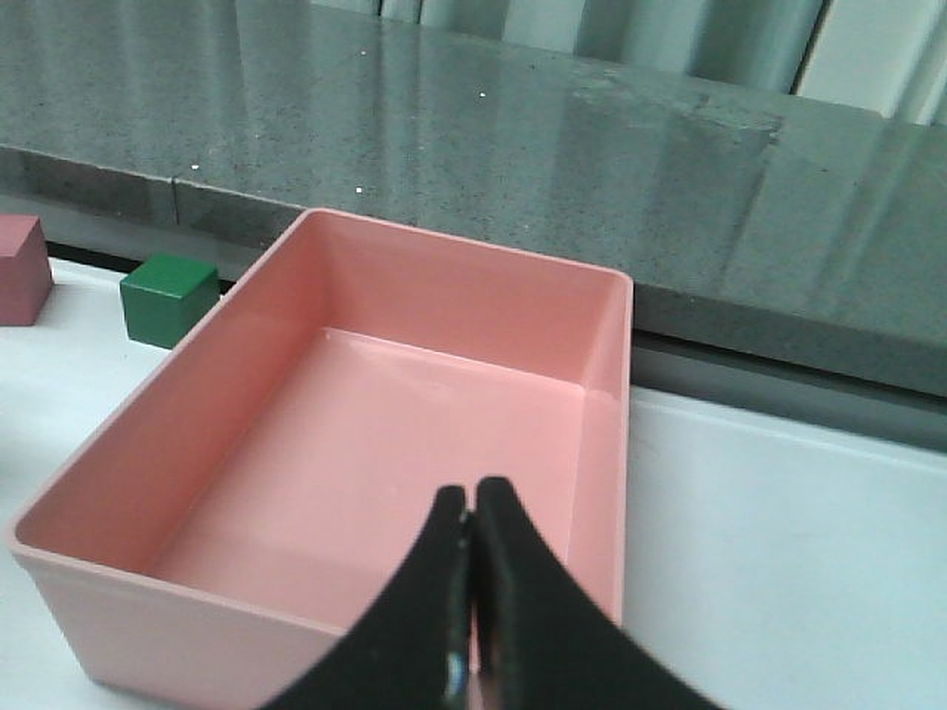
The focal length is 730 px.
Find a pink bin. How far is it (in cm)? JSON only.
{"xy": [382, 363], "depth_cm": 55.5}
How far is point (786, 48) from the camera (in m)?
1.026
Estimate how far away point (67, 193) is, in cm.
57.2
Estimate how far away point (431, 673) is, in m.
0.066
